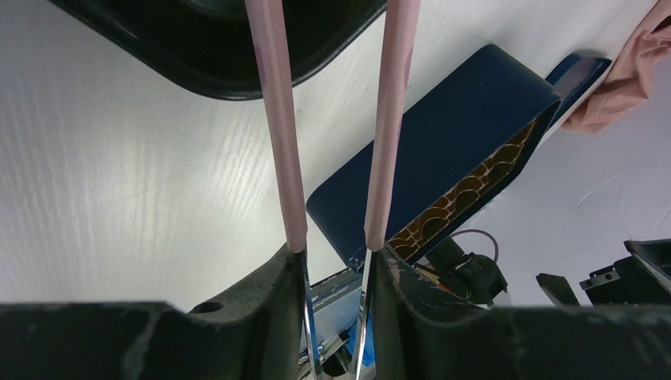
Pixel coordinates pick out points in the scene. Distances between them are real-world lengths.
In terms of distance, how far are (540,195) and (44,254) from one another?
2.904ft

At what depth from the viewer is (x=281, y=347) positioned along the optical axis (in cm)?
7.6

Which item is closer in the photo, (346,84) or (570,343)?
(570,343)

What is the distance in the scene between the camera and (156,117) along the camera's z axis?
0.12 metres

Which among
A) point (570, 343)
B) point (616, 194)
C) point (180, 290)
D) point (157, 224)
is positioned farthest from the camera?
point (616, 194)

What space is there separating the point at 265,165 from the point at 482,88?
14.9cm

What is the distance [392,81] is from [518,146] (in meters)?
0.28

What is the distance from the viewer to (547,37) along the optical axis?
29.0 cm

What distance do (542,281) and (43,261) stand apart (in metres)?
0.39

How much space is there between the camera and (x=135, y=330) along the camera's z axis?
0.104ft

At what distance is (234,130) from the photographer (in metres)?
0.15

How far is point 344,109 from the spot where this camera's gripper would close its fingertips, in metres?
0.08

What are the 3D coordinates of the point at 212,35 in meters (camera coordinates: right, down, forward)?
(-0.038, -0.047, 0.101)

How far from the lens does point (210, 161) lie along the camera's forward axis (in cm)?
15.6

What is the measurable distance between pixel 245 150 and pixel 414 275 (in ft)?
0.35

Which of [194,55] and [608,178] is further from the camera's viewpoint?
[608,178]

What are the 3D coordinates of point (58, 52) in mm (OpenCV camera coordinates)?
(-76, -37, 91)

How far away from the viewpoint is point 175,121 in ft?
0.42

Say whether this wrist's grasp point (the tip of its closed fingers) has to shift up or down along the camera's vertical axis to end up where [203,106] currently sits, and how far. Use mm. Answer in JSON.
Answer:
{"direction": "up", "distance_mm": 51}

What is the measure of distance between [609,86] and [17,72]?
75.0cm

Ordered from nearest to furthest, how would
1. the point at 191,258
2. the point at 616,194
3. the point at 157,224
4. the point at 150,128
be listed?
the point at 150,128 < the point at 157,224 < the point at 191,258 < the point at 616,194

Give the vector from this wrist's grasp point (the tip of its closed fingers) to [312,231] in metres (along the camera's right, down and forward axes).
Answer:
(-0.023, 0.016, 0.143)

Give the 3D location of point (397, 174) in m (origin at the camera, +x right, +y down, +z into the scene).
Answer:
(0.037, -0.011, 0.224)

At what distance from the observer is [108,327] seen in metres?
0.03

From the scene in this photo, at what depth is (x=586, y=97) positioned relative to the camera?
59.4 centimetres

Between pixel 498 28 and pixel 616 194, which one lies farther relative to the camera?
pixel 616 194

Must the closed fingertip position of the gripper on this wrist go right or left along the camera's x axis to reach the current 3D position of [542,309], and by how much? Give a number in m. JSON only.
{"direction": "right", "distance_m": 0.022}
